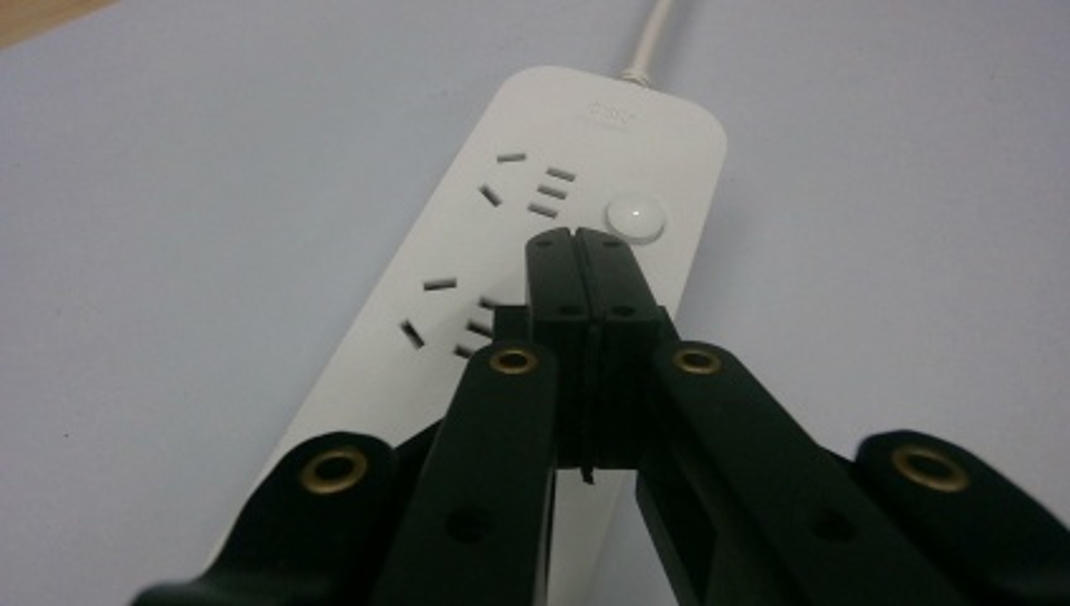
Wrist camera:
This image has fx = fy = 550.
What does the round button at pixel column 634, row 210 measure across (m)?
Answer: approximately 0.015 m
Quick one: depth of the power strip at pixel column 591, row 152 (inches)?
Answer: approximately 6.0 in
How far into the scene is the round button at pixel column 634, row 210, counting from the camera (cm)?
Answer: approximately 14.1 cm
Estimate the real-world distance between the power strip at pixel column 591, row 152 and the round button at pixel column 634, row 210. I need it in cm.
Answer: approximately 2.4 cm
